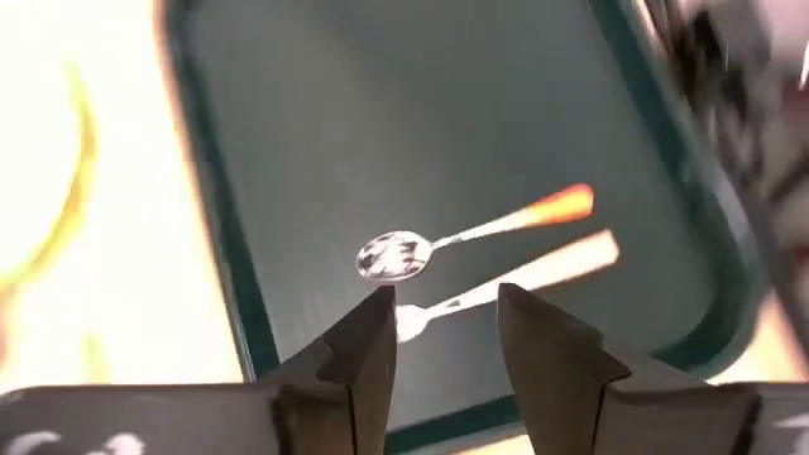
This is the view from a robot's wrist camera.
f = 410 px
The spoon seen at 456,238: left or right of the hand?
right
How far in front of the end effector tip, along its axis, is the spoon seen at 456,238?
7.7 inches
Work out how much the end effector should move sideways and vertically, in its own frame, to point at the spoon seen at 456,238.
right: 1.0 inches, down: 2.2 inches
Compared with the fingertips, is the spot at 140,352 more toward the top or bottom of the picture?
bottom
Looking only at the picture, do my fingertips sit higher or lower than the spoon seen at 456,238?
lower
